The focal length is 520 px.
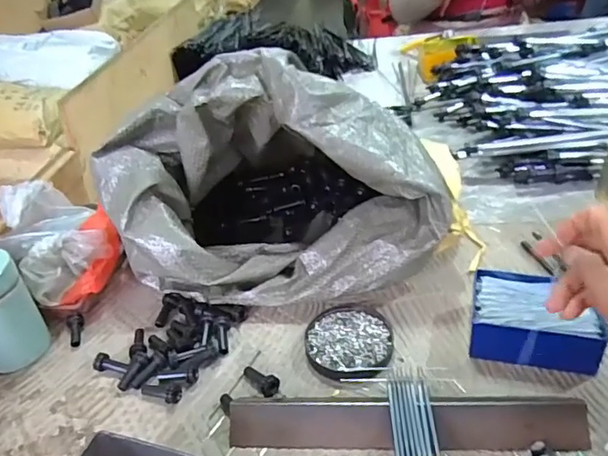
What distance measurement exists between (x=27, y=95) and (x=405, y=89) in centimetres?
193.9

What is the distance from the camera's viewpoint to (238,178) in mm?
734

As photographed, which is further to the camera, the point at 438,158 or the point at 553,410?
the point at 438,158

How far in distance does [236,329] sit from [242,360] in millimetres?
41

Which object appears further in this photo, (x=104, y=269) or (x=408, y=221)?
(x=104, y=269)

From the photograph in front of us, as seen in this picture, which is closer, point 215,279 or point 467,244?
point 215,279

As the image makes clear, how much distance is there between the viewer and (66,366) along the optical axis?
53.1 centimetres

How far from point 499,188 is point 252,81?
398 mm

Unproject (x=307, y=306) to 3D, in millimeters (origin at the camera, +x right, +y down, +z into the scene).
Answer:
(4, 86, 572)

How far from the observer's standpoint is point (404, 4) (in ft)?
4.71

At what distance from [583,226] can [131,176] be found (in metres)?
0.42

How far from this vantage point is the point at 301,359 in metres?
0.51

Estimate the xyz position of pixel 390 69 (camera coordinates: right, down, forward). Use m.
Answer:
(0.189, -0.346, 1.135)

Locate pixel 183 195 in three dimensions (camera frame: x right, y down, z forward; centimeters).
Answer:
(-13.4, -3.6, 57.2)

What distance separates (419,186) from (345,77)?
2.319 ft

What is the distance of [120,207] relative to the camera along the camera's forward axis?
54.2 cm

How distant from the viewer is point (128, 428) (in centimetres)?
46.3

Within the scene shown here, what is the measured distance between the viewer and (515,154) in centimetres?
73.4

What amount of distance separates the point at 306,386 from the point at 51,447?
0.23 m

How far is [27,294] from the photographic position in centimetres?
53.3

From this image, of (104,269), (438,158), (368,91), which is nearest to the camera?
(104,269)

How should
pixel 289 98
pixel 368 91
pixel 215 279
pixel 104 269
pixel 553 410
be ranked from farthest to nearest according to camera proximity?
pixel 368 91
pixel 104 269
pixel 215 279
pixel 289 98
pixel 553 410

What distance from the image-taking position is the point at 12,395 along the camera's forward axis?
1.676 feet
